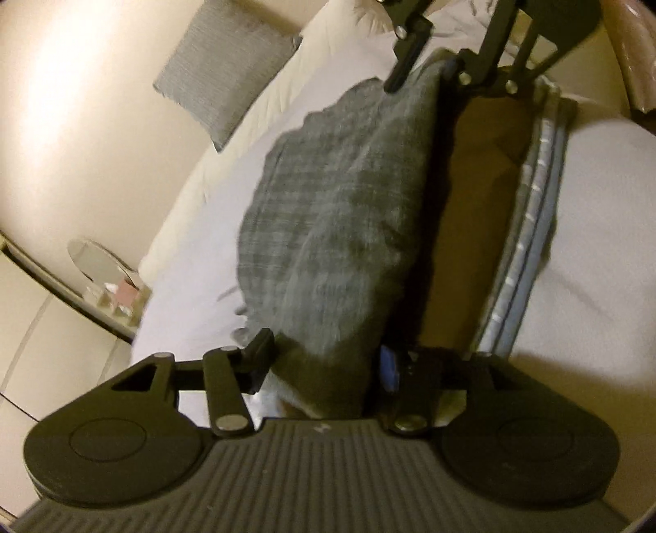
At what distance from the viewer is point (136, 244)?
1.302 meters

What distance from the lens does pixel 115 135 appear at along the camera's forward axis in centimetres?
93.0

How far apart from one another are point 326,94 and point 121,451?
50.5 centimetres

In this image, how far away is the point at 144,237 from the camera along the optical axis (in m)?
1.269

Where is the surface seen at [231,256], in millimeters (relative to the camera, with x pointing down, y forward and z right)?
(-11, 458, -145)

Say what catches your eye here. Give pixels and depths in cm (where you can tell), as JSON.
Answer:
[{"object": "white bed", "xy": [213, 229]}, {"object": "folded grey garment", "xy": [340, 213], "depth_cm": 14.1}, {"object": "grey cushion", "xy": [221, 74], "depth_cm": 68.7}]

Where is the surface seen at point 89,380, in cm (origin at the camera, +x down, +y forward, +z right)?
(72.0, 135.5, -145.7)

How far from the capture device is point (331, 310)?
128mm

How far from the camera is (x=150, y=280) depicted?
124.2 centimetres

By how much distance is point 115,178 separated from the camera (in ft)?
3.481

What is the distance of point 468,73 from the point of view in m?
0.128

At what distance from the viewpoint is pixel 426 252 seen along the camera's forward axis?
0.476 feet

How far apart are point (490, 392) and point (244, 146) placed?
845 millimetres

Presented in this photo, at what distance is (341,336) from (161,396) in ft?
0.244

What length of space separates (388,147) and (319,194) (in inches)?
2.76

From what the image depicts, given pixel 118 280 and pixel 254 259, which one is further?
pixel 118 280

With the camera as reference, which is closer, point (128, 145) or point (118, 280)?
point (128, 145)

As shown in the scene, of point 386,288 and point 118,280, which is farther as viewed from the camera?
point 118,280
